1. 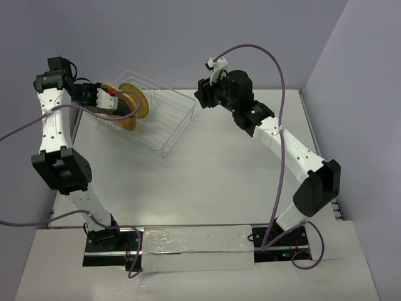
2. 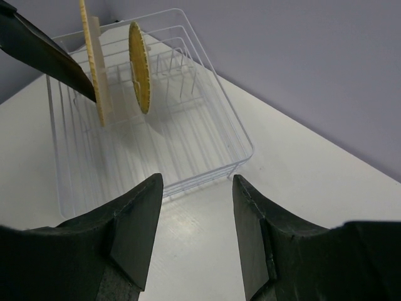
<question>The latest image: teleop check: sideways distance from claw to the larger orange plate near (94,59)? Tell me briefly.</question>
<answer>6.4 inches left.</answer>
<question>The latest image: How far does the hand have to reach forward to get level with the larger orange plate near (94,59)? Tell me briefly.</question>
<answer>Close to 10.0 inches.</answer>
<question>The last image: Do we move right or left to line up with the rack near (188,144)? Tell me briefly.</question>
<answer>Looks like left.</answer>
